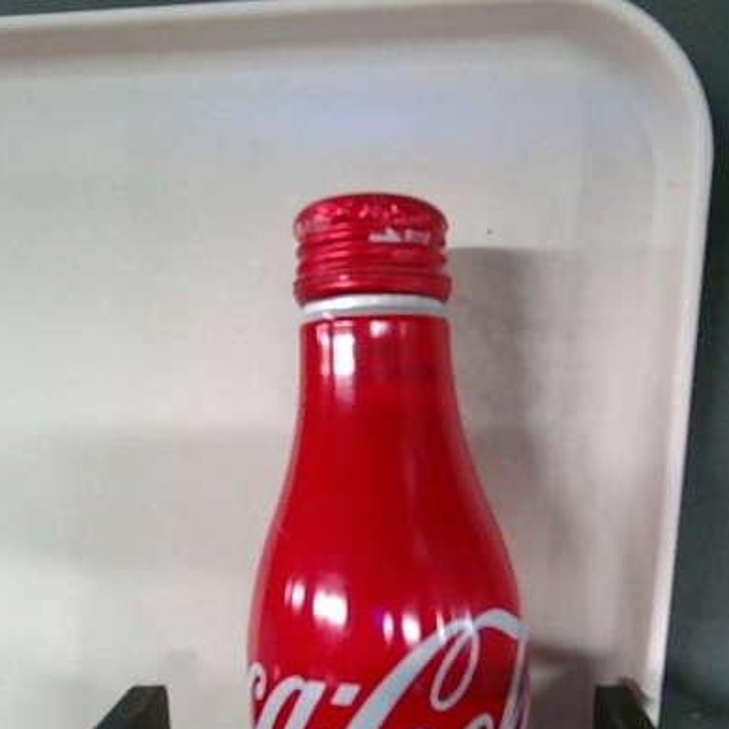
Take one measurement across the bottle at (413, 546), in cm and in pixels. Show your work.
Physical size ≈ 4.4 cm
Endpoints: (265, 548), (503, 545)
Size in the image = √((503 - 265)² + (548 - 545)²) = 238 px
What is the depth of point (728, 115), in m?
0.15
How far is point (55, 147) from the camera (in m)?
0.19
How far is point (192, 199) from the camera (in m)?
0.18
